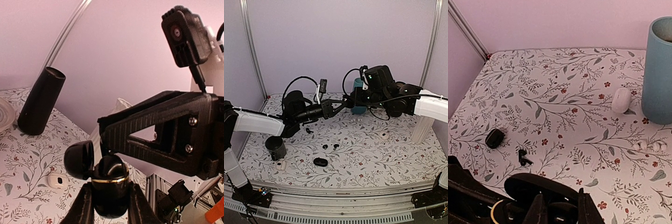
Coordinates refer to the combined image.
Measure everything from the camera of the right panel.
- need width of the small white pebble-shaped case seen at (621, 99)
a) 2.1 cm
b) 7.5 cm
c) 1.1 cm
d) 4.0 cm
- d) 4.0 cm
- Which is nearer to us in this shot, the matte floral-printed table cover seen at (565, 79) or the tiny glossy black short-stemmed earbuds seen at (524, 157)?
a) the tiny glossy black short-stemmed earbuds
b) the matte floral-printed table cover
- a) the tiny glossy black short-stemmed earbuds
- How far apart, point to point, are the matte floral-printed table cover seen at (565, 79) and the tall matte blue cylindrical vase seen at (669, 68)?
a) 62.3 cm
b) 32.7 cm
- b) 32.7 cm
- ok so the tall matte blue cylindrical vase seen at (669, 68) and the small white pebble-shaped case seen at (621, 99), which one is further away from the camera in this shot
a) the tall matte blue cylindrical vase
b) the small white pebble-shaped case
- b) the small white pebble-shaped case
